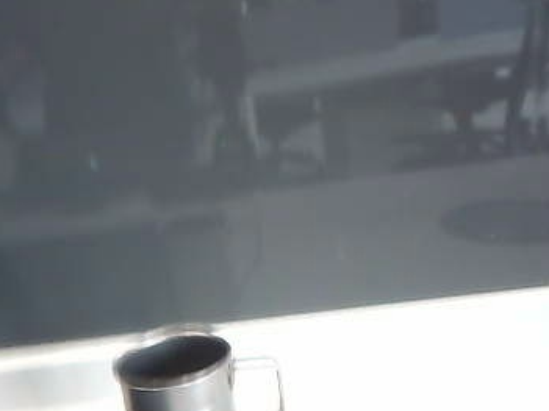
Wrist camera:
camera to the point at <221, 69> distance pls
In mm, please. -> Maybe 552 mm.
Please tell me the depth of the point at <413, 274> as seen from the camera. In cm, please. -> Somewhere near 60.6 cm.
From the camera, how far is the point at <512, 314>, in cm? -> Somewhere near 59.0 cm.
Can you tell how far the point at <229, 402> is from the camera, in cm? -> 43.8 cm from the camera.
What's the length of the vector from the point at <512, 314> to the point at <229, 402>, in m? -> Estimated: 0.268 m.
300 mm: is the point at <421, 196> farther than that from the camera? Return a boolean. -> True
